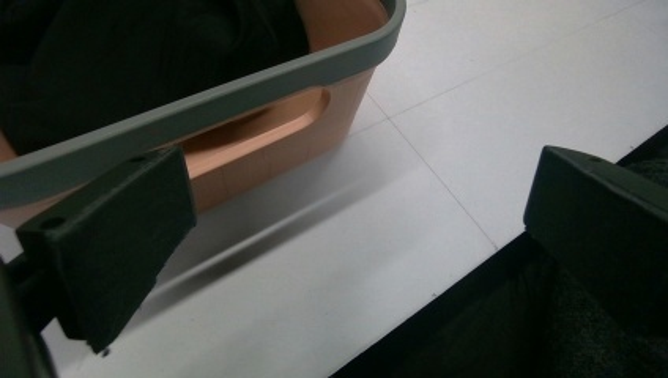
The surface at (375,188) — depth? The surface at (375,188) lies at roughly 20.5 cm from the camera.
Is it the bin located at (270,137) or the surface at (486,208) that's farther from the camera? For the bin located at (270,137) versus the surface at (486,208), the deeper object is the surface at (486,208).
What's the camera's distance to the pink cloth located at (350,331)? I can't answer that: there isn't a pink cloth in the photo.
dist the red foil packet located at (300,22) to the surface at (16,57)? This image doesn't seem to have a red foil packet in it.
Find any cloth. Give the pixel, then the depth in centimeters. (118,54), 17.2 cm
